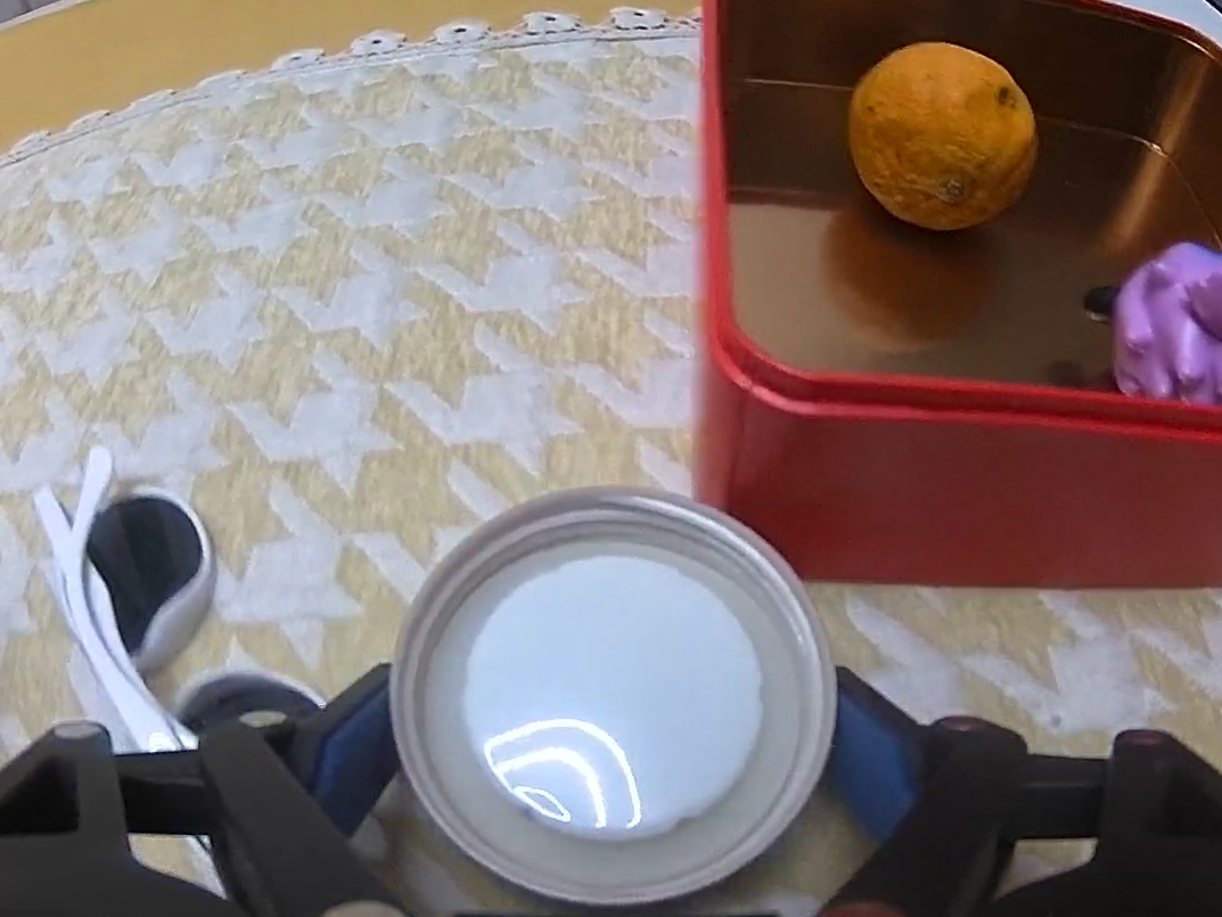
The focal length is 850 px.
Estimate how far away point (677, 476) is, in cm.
19.6
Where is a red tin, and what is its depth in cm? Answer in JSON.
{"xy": [1036, 482], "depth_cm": 14.3}
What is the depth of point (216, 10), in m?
0.351
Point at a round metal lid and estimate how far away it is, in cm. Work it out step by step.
Location: (612, 699)
Opposite edges: (392, 698), (836, 698)
Apparent size = 836 - 392 = 444 px
True size ~ 6.3 cm
Depth = focal length * true size / apparent size = 850 * 6.3 / 444 = 12.1 cm
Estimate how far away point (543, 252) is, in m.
0.238
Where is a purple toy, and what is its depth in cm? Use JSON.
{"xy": [1213, 328], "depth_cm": 15.1}
